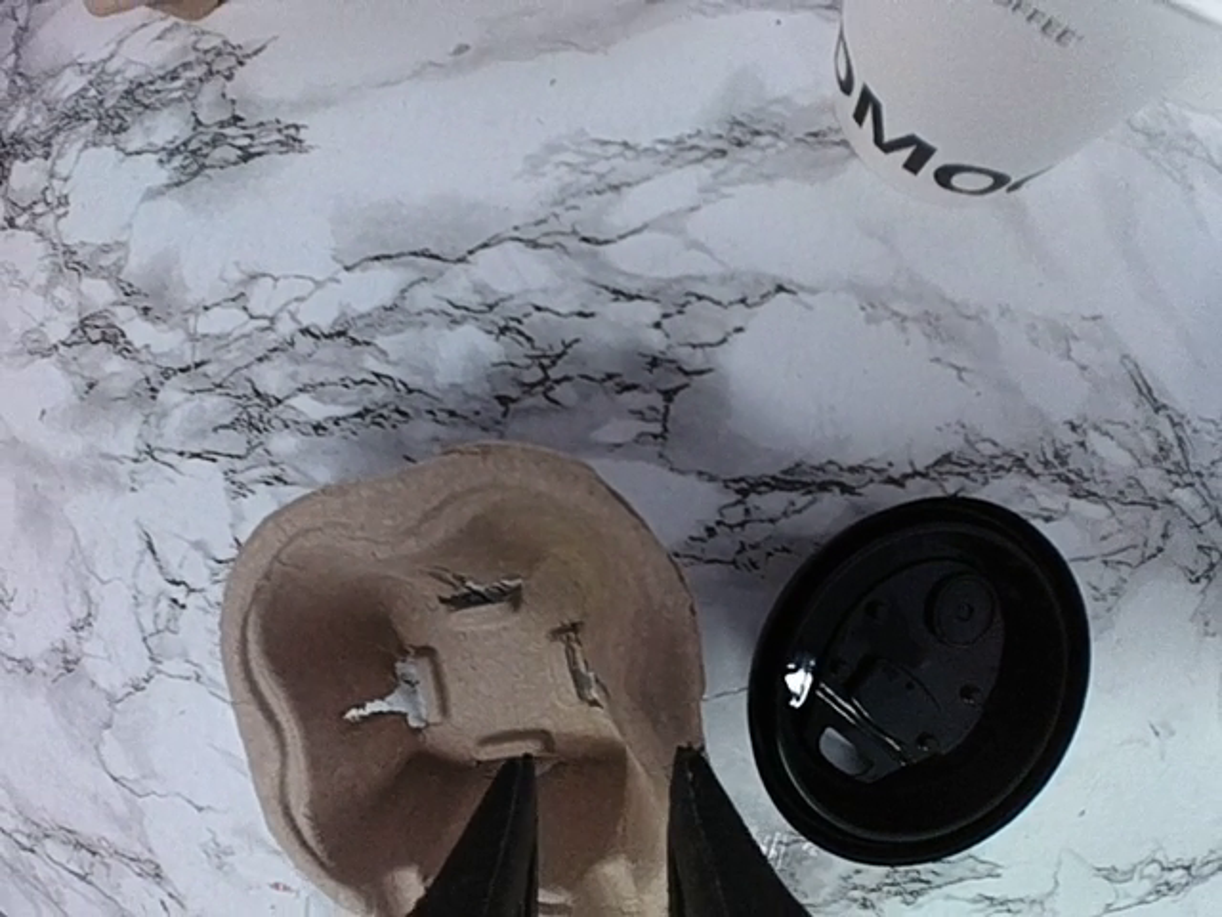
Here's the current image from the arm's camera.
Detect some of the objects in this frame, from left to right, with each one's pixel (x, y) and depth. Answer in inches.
- brown cardboard cup holder: [390, 644]; 6.3 in
- black plastic cup lid: [921, 679]; 5.8 in
- white paper coffee cup: [948, 100]; 4.2 in

